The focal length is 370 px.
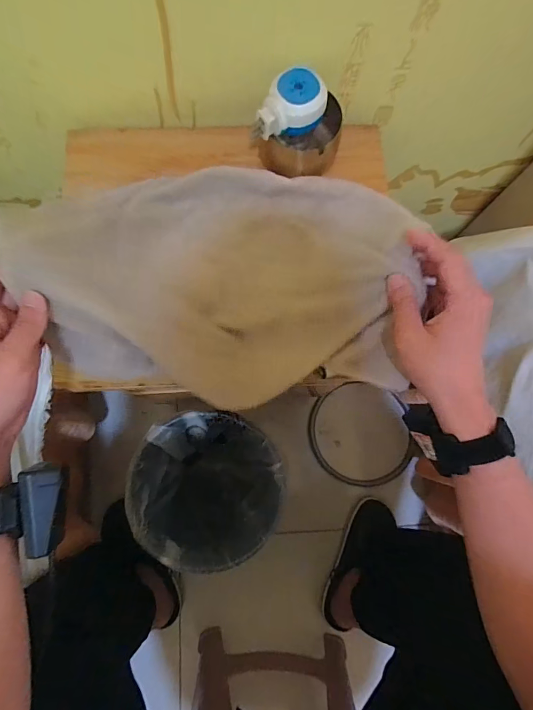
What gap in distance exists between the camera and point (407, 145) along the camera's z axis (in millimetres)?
576

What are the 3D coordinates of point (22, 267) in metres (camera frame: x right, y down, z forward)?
(-0.187, -0.066, 0.281)

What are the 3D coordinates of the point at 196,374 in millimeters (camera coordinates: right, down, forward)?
(-72, 21, 376)

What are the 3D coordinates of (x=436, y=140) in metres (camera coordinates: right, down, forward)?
(0.248, -0.313, 0.566)

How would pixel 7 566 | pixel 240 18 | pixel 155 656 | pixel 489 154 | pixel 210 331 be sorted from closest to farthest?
pixel 7 566
pixel 210 331
pixel 240 18
pixel 489 154
pixel 155 656

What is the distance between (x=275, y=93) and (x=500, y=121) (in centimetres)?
33.8

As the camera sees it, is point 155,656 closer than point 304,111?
No

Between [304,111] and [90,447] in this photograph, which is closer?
[304,111]

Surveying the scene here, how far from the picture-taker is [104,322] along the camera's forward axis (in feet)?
1.014

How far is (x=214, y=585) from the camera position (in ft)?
2.546

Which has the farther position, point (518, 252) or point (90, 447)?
point (90, 447)

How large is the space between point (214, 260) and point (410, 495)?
0.681 meters

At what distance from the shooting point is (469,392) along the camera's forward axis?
0.973ft

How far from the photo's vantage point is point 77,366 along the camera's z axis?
36.8 centimetres

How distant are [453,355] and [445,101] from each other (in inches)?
16.67

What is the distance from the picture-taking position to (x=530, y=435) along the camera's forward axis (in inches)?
19.20

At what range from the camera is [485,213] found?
0.695m

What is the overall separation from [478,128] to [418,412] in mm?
436

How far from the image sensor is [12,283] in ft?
0.927

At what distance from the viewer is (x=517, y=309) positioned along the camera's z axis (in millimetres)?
514

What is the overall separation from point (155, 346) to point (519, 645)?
0.383 m

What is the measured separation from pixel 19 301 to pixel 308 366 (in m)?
0.266

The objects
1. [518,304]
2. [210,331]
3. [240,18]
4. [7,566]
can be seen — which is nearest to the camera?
[7,566]
